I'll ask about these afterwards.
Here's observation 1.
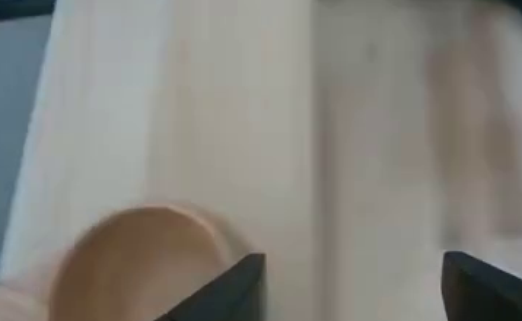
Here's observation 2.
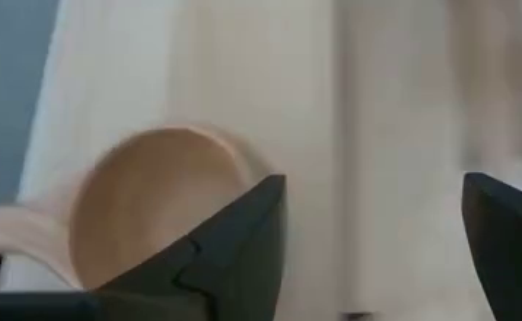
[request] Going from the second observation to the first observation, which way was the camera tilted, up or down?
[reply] up
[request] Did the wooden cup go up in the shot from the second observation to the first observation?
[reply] no
